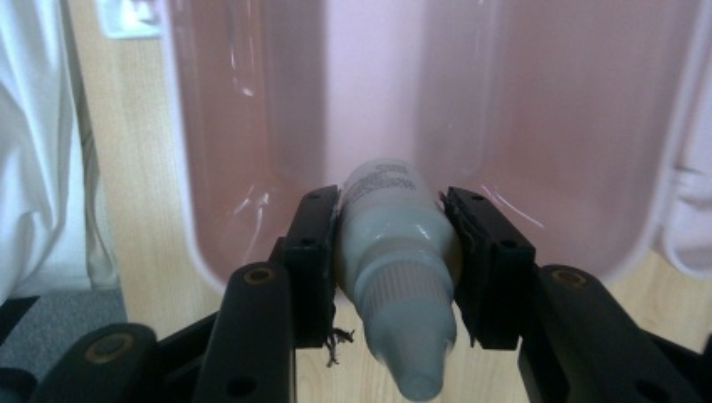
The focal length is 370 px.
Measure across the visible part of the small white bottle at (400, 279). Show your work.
Real size ≈ 2.6 cm
Edge pixels: (338, 275), (454, 283)
Apparent size = √((454 - 338)² + (283 - 275)²) = 116 px
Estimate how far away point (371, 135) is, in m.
0.234
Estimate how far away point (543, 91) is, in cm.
23.1
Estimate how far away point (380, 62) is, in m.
0.221
